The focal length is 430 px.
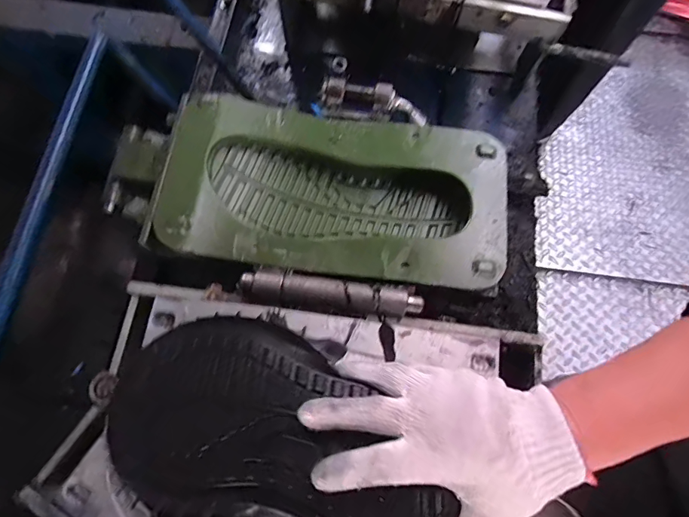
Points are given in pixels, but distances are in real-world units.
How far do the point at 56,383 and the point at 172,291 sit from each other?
1013 mm

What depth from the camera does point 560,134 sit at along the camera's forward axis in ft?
4.497

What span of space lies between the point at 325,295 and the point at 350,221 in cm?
9.8

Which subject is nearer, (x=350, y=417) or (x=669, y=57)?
(x=350, y=417)

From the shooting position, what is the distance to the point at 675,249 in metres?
1.242

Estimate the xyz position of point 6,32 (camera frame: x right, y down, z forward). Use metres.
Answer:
(-0.612, -0.409, 0.773)

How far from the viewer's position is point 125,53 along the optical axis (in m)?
0.399

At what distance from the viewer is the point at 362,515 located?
26.5cm

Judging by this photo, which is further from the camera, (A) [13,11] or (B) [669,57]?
(B) [669,57]

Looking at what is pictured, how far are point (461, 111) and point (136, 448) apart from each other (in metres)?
0.588

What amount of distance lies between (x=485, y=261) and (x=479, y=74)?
15.50 inches

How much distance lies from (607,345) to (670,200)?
51.1 centimetres

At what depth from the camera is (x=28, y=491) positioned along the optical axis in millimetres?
339

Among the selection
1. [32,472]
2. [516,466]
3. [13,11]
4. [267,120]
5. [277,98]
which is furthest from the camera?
[32,472]

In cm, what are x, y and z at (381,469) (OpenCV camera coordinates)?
(2.2, 12.7, 25.5)

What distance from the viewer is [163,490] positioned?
0.291 metres

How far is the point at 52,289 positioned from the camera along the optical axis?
1.190 metres

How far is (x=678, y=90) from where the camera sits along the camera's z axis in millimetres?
1435

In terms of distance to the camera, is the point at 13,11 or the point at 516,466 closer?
the point at 516,466

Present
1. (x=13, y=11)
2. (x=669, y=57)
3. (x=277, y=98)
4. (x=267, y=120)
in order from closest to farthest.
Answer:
(x=267, y=120)
(x=277, y=98)
(x=13, y=11)
(x=669, y=57)

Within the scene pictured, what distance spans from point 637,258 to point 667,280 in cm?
9.9

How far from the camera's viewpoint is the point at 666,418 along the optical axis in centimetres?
26.2

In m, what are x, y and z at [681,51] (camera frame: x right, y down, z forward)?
(1.186, -0.728, 1.500)
